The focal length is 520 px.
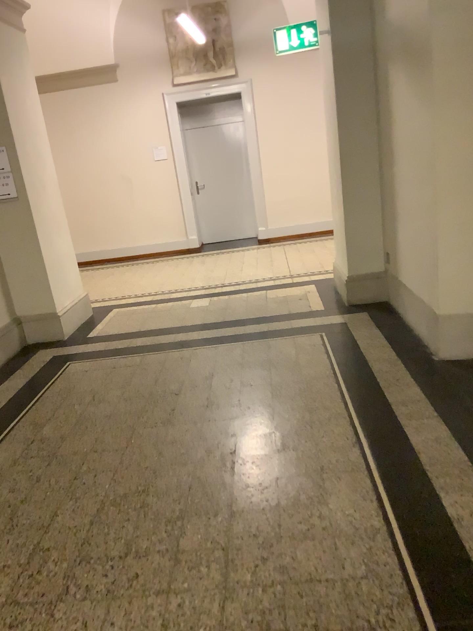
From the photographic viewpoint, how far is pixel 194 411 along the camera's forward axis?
3.11 metres

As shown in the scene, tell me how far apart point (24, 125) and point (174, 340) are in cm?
229

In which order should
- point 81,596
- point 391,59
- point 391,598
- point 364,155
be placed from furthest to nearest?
point 364,155, point 391,59, point 81,596, point 391,598

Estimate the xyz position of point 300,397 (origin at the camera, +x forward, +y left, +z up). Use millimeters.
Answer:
(3102, -388, -525)

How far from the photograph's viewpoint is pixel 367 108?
4.27 metres

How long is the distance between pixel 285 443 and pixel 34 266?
3071 millimetres

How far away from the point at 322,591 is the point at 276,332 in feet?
8.61

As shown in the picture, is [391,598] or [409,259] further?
[409,259]

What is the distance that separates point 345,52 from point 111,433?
3.38 meters

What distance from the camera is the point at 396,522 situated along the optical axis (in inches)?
77.7

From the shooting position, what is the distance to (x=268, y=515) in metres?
2.13

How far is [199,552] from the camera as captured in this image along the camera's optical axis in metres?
1.98

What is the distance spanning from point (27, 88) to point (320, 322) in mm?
3299

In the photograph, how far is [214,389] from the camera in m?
3.38

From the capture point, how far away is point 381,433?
2.57 meters

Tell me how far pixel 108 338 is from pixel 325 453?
2768mm

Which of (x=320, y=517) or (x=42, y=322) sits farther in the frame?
(x=42, y=322)

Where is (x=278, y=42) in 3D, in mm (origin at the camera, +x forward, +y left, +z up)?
(4348, -359, 2222)

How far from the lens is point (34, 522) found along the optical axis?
2.30 metres

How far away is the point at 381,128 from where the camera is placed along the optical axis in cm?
419

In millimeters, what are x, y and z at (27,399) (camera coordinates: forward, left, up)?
(3639, 1453, -633)

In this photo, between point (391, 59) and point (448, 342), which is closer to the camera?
point (448, 342)

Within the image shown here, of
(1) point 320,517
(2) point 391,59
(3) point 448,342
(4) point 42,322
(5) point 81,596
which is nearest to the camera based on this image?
(5) point 81,596
